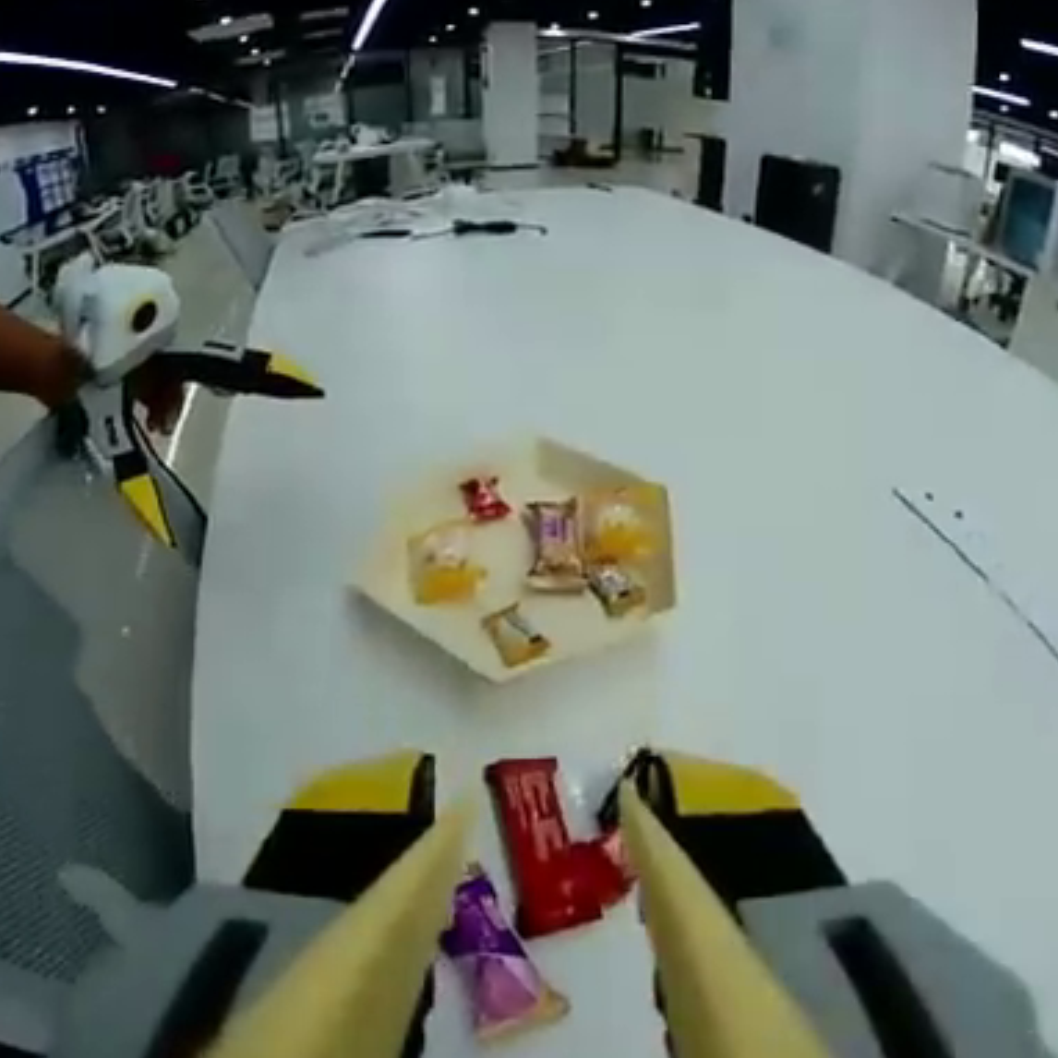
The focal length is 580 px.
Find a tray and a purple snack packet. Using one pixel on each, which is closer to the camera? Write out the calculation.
Tray: at (535, 469), depth ≈ 46.6 cm
Purple snack packet: at (510, 995), depth ≈ 17.6 cm
Compare the depths: 17.6 < 46.6
Closer: purple snack packet
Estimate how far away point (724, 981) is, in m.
0.045
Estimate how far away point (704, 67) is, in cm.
280.2
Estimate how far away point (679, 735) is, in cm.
29.6
